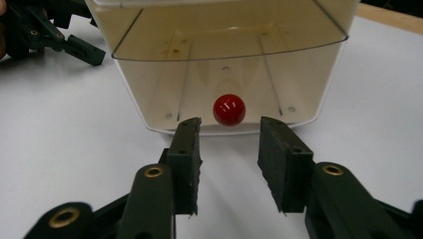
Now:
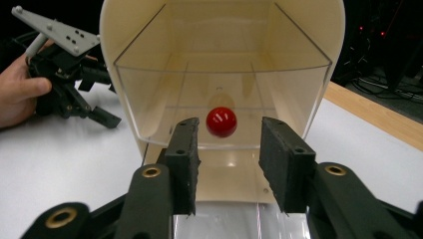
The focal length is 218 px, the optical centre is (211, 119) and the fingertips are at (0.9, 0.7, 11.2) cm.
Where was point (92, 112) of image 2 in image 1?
[66, 41]
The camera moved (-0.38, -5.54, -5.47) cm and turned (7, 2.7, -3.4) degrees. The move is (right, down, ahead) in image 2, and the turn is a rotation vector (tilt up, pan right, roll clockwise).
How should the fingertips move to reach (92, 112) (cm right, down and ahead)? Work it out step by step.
Match in image 1: (66, 41)
Lens distortion: small
Corrected for the turn = (66, 41) rotated by (-7, -2.7, 3.4) degrees = (61, 59)
Shift in y = 59 - 112 = -53 px
Pixels from centre = 59 - 119 = -60 px
Depth = (focal length × move down - pixels from centre × move ahead) / shift = (218 × (-5.54) - (-60) × (-5.47)) / (-53) = (-1207.72 - 328.2) / (-53) = -1535.92 / (-53) = 29.0 cm
Right of the camera = (x - centre x) × depth / focal length = (92 - 211) × 29.0 / 218 = -15.8 cm
Down from the camera = (y - centre y) × depth / focal length = (112 - 119) × 29.0 / 218 = -0.9 cm
From the fingertips = (right, down, depth) - fingertips = (-15.8, -0.9, 29.0) - (0.9, 0.7, 11.2) = (-16.7, -1.6, 17.8) cm
Would closing now pinch that exact spot? no
